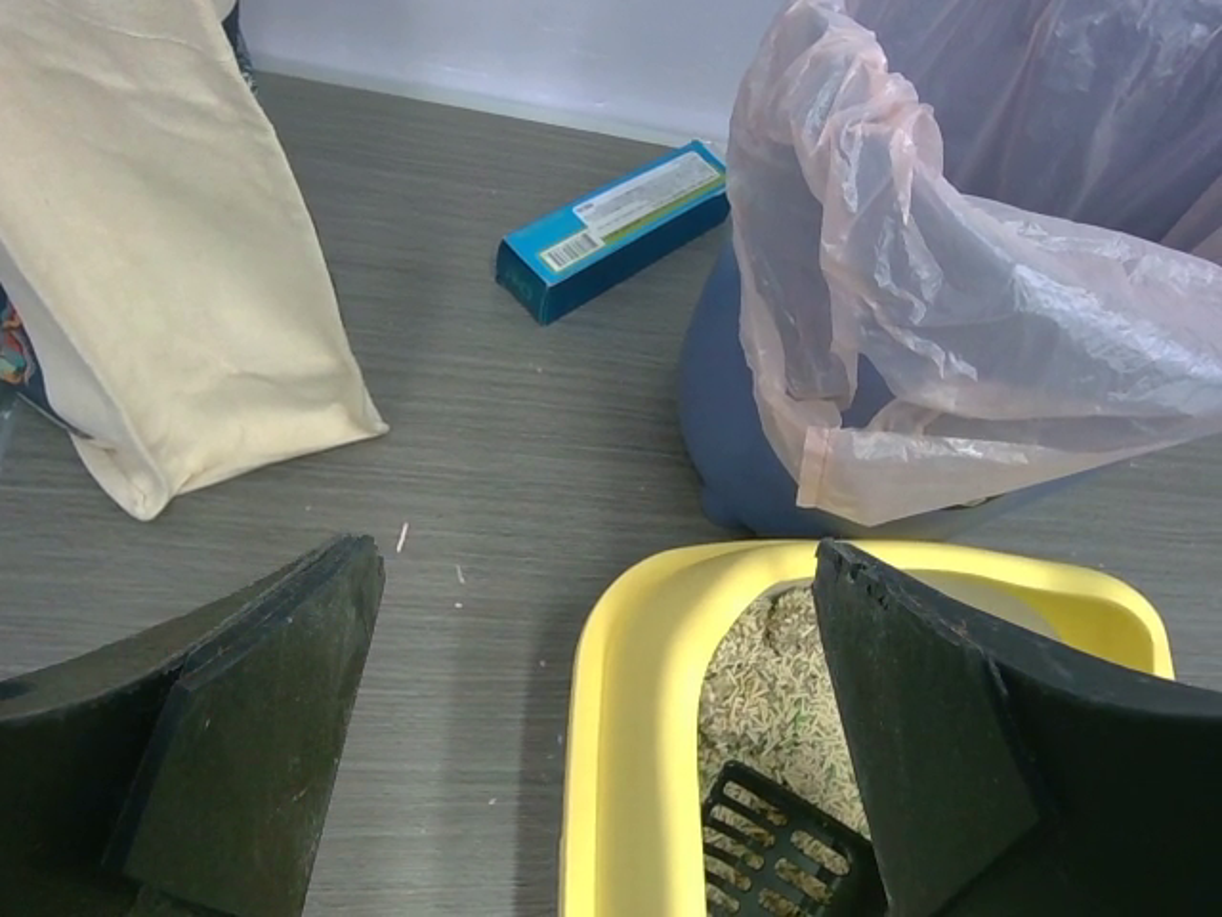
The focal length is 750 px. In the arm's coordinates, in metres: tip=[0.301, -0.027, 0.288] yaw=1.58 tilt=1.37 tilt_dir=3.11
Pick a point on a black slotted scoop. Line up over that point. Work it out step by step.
Black slotted scoop: pixel (783, 858)
Spot straight below the gripper: (490, 742)
Gap right in the picture ≈ 0.146 m
Gap up in the picture ≈ -0.053 m
Picture right, in the arm's axes = (cos(yaw), sin(yaw)) = (cos(1.58), sin(1.58)) = (-0.009, 1.000)
Picture up, in the arm's axes = (-sin(yaw), cos(yaw)) = (-1.000, -0.009)
Move = gap right * picture right + gap up * picture up = 0.146 * (-0.009, 1.000) + (-0.053) * (-1.000, -0.009) = (0.052, 0.146) m
Target = tip + move = (0.301, -0.027) + (0.052, 0.146) = (0.353, 0.119) m
Distance to move = sqrt(0.052^2 + 0.146^2) = 0.155 m
Lined up before the move (within 0.02 m)? 0.155 >= 0.02, so no
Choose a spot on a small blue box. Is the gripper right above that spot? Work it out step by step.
Small blue box: pixel (587, 247)
Spot straight below the gripper: (490, 742)
Gap right in the picture ≈ 0.037 m
Gap up in the picture ≈ 0.299 m
Picture right, in the arm's axes = (cos(yaw), sin(yaw)) = (cos(1.58), sin(1.58)) = (-0.009, 1.000)
Picture up, in the arm's axes = (-sin(yaw), cos(yaw)) = (-1.000, -0.009)
Move = gap right * picture right + gap up * picture up = 0.037 * (-0.009, 1.000) + 0.299 * (-1.000, -0.009) = (-0.299, 0.034) m
Target = tip + move = (0.301, -0.027) + (-0.299, 0.034) = (0.002, 0.007) m
Distance to move = sqrt((-0.299)^2 + 0.034^2) = 0.301 m
Lined up (within 0.02 m)? 0.301 >= 0.02, so no
